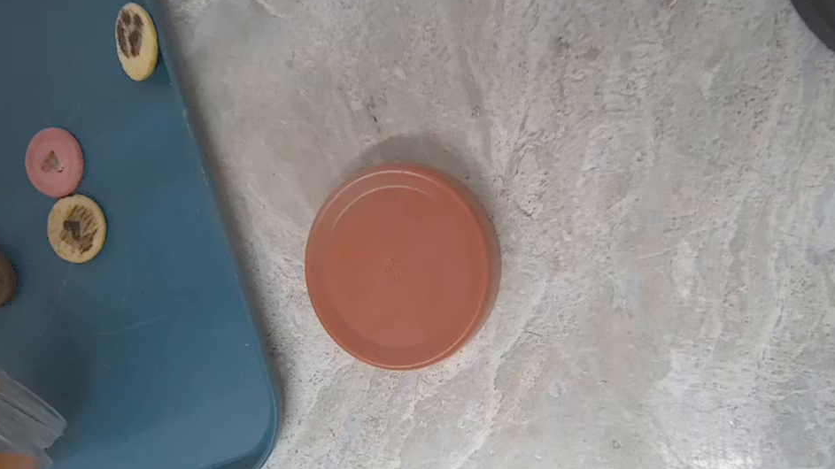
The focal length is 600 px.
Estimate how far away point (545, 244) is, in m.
0.255
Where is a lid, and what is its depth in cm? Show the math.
Pixel: (403, 249)
Edges: (305, 266), (498, 266)
Apparent size = 498 − 305 = 193 px
Real size ≈ 8.4 cm
Distance = focal length × real size / apparent size = 600 × 8.4 / 193 = 26.1 cm
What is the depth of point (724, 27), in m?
0.234
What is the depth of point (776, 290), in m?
0.238
